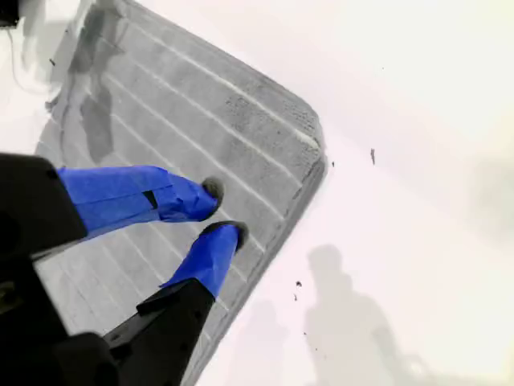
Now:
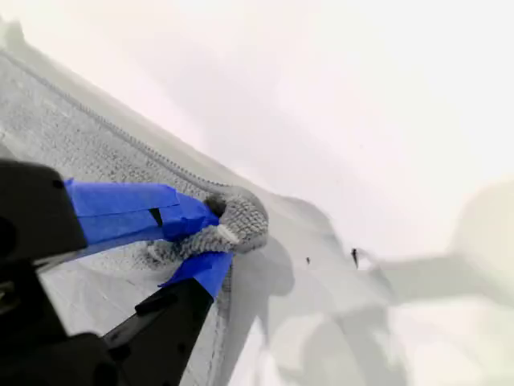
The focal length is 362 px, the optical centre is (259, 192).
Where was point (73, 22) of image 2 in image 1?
[207, 13]
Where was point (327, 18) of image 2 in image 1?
out of view
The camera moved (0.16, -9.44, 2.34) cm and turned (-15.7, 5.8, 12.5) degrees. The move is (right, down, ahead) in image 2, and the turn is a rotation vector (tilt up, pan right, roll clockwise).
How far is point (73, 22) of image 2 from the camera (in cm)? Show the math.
Match in image 1: (207, 13)
Lens distortion: small
Corrected for the turn = (207, 13) rotated by (15.7, -5.8, -12.5) degrees = (95, -116)
Parallax in y = -116 - 22 = -138 px
Pixels from centre = -116 - 192 = -308 px
Depth = (focal length * move down - pixels from centre * move ahead) / parallax = (362 * (-9.44) - (-308) * 2.34) / (-138) = (-3417.28 - (-720.72)) / (-138) = -2696.56 / (-138) = 19.5 cm
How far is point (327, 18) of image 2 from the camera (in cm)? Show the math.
Match in image 1: out of view, so can't triangulate
Depth ≈ 13.2 cm
